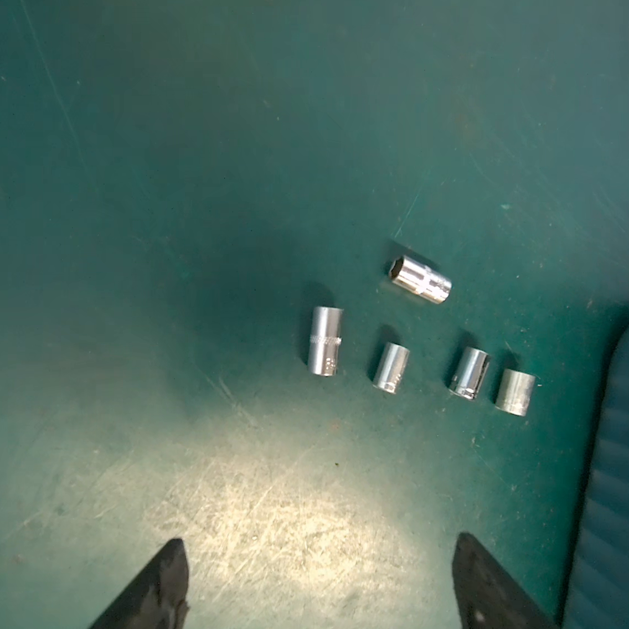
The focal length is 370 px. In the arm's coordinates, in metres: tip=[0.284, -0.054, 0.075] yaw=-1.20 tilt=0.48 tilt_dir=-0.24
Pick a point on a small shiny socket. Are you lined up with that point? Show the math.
Small shiny socket: pixel (324, 340)
Going straight down, the gripper lands at: (281, 432)
Error right in the image ~ 0.016 m
Error up in the image ~ 0.037 m
Image right, in the arm's axes = (cos(yaw), sin(yaw)) = (cos(-1.20), sin(-1.20)) = (0.362, -0.932)
Image up, in the arm's axes = (-sin(yaw), cos(yaw)) = (0.932, 0.362)
Move = error right * image right + error up * image up = 0.016 * (0.362, -0.932) + 0.037 * (0.932, 0.362) = (0.040, -0.002) m
Target = tip + move = (0.284, -0.054) + (0.040, -0.002) = (0.324, -0.056) m
Length of the move = sqrt(0.040**2 + (-0.002)**2) = 0.040 m
Lined up (within 0.02 m)? 0.040 >= 0.02, so no
